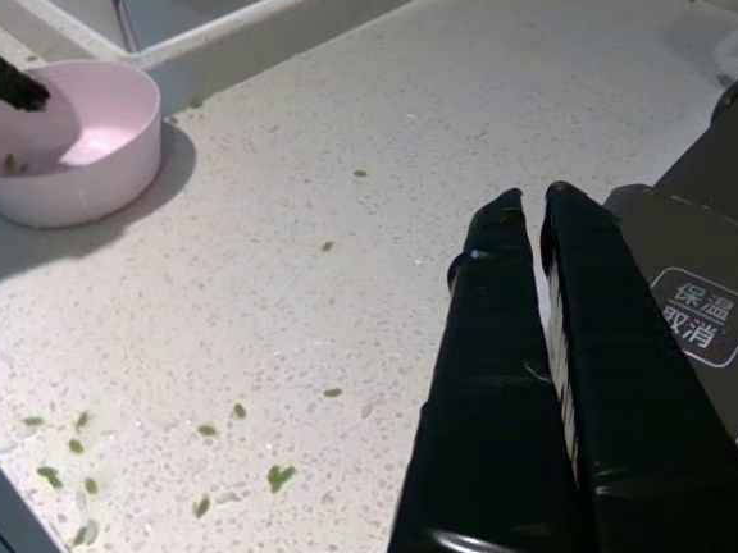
- Give the 3D distance separating pixel (622,39) and pixel (182,392). I need it in cm. Reply in plain English.
- Around 40.3 centimeters.
- From pixel (195,97), how far is pixel (318,300), in cm? Reply in plain English.
- About 21.0 centimeters, straight-line.
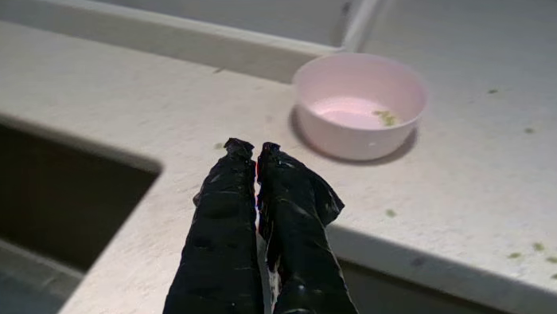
- Give the 3D distance separating the bowl at (359,104) and pixel (267,44). I need it in cm. Reply in plain English.
- Around 10.9 centimeters.
- From pixel (37,12), how far is pixel (11,151), in cm? Reply in plain English.
- About 18.1 centimeters, straight-line.
